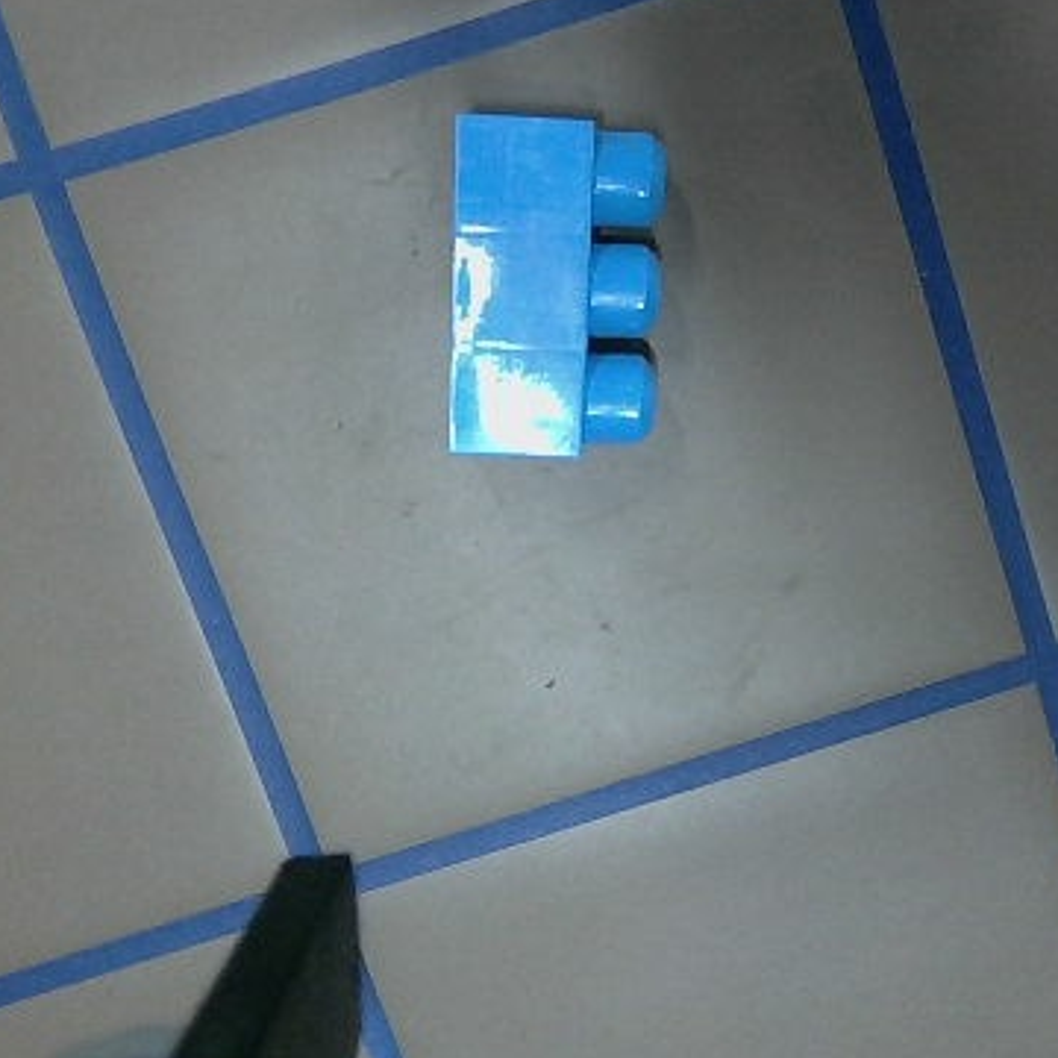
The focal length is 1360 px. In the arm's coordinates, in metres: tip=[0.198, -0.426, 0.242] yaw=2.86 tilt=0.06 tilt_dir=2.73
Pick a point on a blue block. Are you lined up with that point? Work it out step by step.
Blue block: at (545, 180)
Spot straight below the gripper: (676, 479)
Error right in the picture ≈ -0.035 m
Error up in the picture ≈ 0.090 m
Picture right, in the arm's axes = (cos(yaw), sin(yaw)) = (cos(2.86), sin(2.86)) = (-0.961, 0.278)
Picture up, in the arm's axes = (-sin(yaw), cos(yaw)) = (-0.278, -0.961)
Move = error right × picture right + error up × picture up = -0.035 × (-0.961, 0.278) + 0.090 × (-0.278, -0.961) = (0.009, -0.096) m
Target = tip + move = (0.198, -0.426) + (0.009, -0.096) = (0.207, -0.522) m
Distance to move = √(0.009² + (-0.096)²) = 0.096 m
Lined up (within 0.02 m)? 0.096 ≥ 0.02, so no
